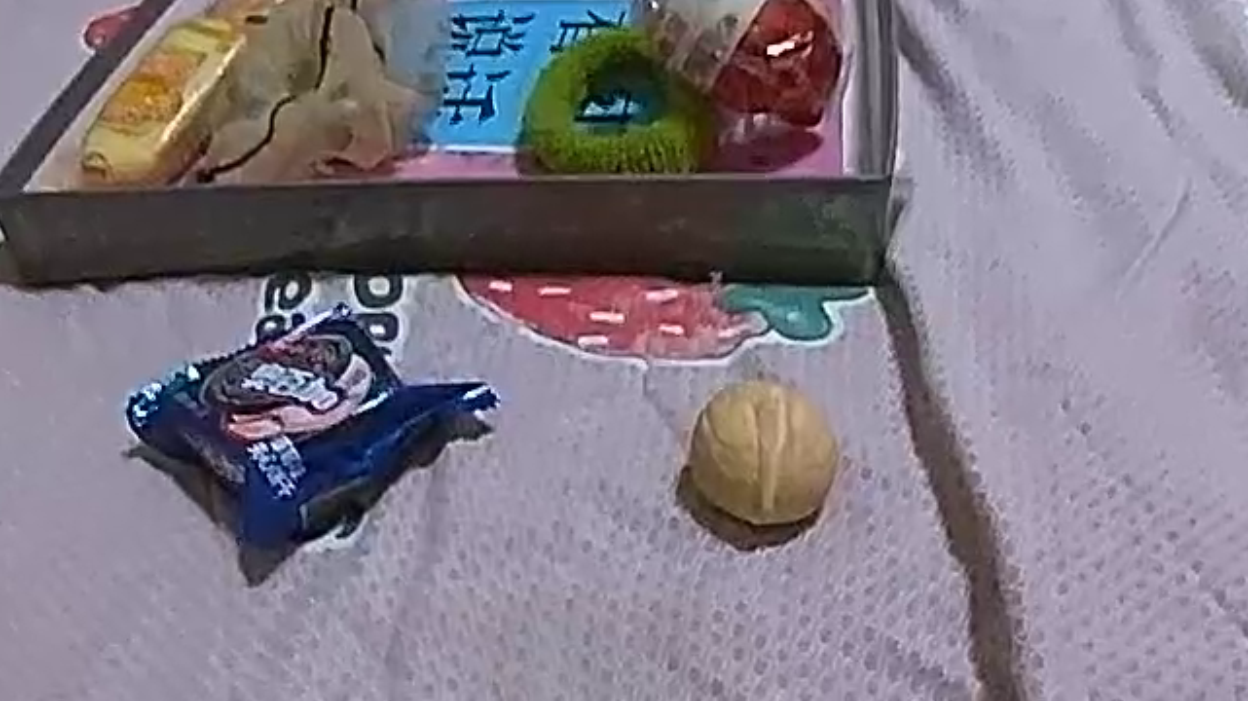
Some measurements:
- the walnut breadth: 33 mm
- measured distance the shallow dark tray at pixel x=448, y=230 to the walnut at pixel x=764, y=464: 142 mm
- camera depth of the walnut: 254 mm
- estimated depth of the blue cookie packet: 263 mm
